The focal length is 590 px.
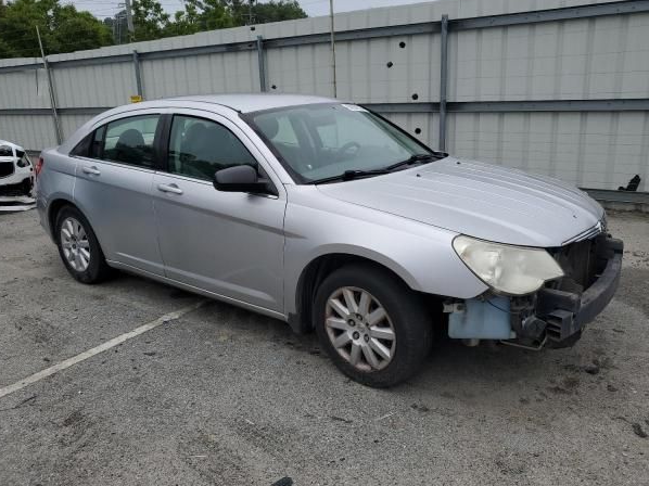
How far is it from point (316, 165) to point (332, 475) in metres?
1.91

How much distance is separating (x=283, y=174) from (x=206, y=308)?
1.61 metres

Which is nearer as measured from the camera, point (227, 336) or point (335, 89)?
point (227, 336)

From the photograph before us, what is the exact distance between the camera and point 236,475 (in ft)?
9.00

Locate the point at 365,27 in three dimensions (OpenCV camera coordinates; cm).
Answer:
(60, -319, 874)

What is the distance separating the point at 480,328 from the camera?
9.98 feet

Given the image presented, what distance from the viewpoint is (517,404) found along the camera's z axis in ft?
10.7

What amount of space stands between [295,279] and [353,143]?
1.18 m

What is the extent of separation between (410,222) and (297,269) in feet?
2.59

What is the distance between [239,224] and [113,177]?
1.49m

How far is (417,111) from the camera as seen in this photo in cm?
870

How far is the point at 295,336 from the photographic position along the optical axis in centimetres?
419

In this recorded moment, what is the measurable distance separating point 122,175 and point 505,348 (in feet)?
10.2

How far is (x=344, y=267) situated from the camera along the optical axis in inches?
132

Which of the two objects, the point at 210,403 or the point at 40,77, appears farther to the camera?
the point at 40,77

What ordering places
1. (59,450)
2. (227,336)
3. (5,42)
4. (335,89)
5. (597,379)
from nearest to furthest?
(59,450)
(597,379)
(227,336)
(335,89)
(5,42)

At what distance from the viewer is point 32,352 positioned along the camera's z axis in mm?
4079

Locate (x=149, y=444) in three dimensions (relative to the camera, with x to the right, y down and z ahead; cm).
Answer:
(-89, 102, 299)

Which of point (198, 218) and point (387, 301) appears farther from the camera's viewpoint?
point (198, 218)

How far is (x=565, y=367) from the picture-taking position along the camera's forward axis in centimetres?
364

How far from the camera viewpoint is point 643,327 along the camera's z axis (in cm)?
422

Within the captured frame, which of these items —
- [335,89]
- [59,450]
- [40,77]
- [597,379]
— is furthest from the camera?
[40,77]

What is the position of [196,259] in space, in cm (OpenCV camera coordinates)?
(-90, 12, 415)
